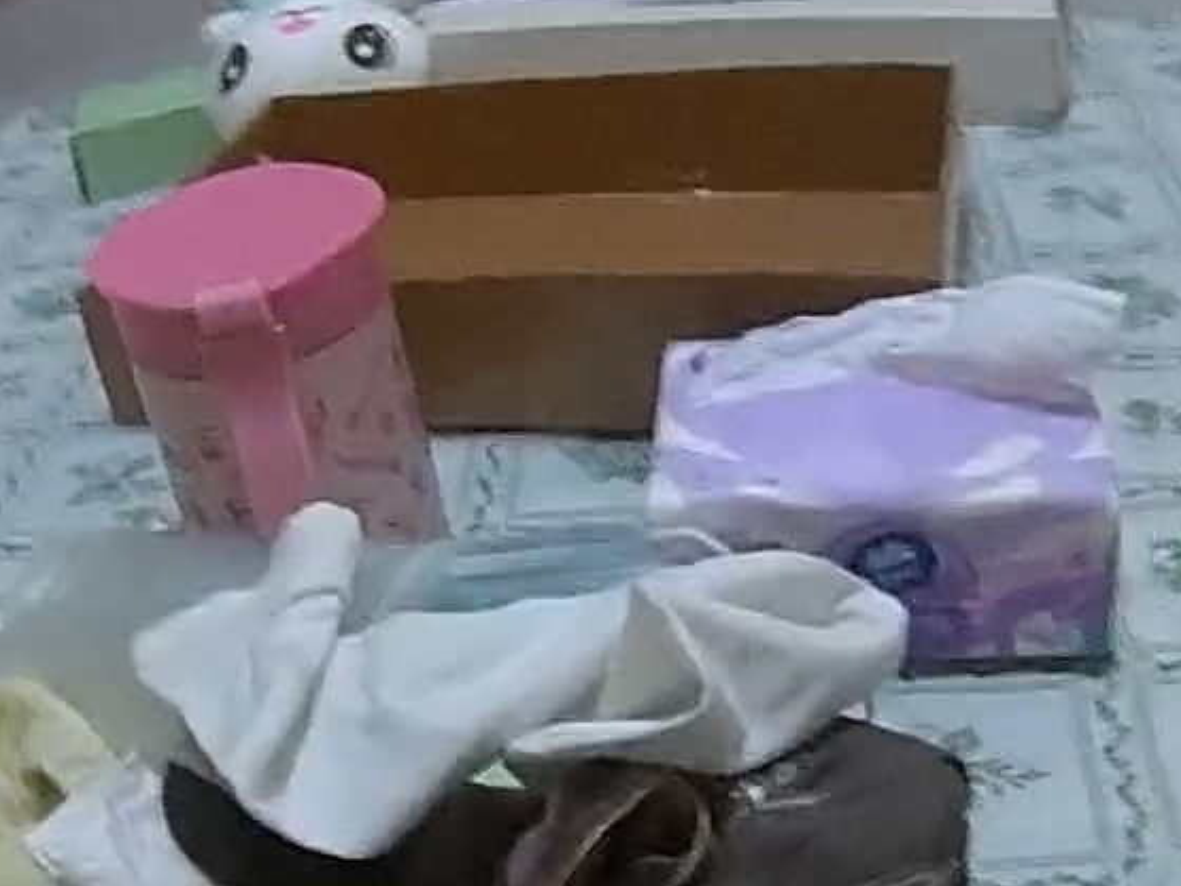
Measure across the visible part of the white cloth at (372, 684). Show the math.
True size: about 18.1 cm
Endpoints: (133, 660), (816, 730)
Apparent size = sqrt((816 - 133)^2 + (730 - 660)^2) = 687 px
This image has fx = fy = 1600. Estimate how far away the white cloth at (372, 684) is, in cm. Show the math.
Distance from the camera = focal length * true size / apparent size = 1600 * 18.1 / 687 = 42.2 cm
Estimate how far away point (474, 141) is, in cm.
74.3
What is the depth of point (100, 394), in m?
0.689
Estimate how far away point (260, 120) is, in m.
0.750
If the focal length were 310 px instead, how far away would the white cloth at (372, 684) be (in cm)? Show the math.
Distance from the camera = focal length * true size / apparent size = 310 * 18.1 / 687 = 8.2 cm
